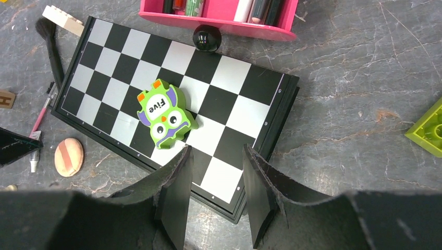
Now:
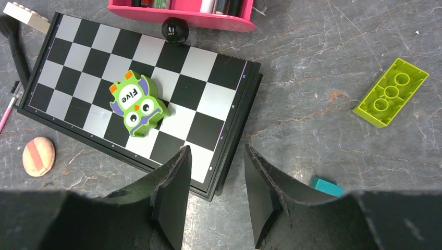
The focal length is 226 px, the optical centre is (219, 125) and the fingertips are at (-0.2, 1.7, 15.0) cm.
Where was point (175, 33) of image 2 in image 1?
[206, 42]
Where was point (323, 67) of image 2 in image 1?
[371, 82]
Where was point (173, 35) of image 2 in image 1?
[205, 44]
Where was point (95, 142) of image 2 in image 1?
[121, 149]
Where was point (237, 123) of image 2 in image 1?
[270, 141]
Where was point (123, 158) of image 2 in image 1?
[148, 168]
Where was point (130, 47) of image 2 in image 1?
[159, 53]
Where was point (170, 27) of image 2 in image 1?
[202, 35]
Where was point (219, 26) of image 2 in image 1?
[254, 34]
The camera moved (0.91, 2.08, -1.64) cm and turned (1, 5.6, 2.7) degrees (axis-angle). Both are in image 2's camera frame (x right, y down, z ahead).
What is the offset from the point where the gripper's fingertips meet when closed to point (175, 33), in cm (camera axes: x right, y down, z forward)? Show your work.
In image 1: (206, 42)
Lens distortion: small
Corrected for the turn = (206, 42) rotated by (-1, -5.6, -2.7) degrees = (180, 47)
Disparity in y = 47 − 33 = 14 px
Pixels from centre = 47 − 125 = -78 px
Depth = (focal length × move down − pixels from centre × move ahead) ÷ disparity = (226 × 2.08 − (-78) × (-1.64)) ÷ 14 = (470.08 − 127.92) ÷ 14 = 342.16 ÷ 14 = 24.4 cm
Right of the camera ≈ -4.9 cm
Down from the camera ≈ -10.0 cm
Offset = (right, down, depth) − fingertips = (-4.9, -10.0, 24.4) − (-0.2, 1.7, 15.0) = (-4.7, -11.7, 9.4) cm
Between the fingers? no
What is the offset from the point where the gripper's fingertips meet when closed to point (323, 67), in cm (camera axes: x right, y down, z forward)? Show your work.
In image 1: (371, 82)
Lens distortion: small
Corrected for the turn = (371, 82) rotated by (-1, -5.6, -2.7) degrees = (338, 82)
Disparity in x = 338 − 323 = 15 px
Pixels from centre = 338 − 219 = 119 px
Depth = (focal length × move right − pixels from centre × move ahead) ÷ disparity = (226 × 0.91 − 119 × (-1.64)) ÷ 15 = (205.66 − (-195.16)) ÷ 15 = 400.82 ÷ 15 = 26.7 cm
Right of the camera ≈ 12.4 cm
Down from the camera ≈ -7.0 cm
Offset = (right, down, depth) − fingertips = (12.4, -7.0, 26.7) − (-0.2, 1.7, 15.0) = (12.6, -8.7, 11.7) cm
Between the fingers? no
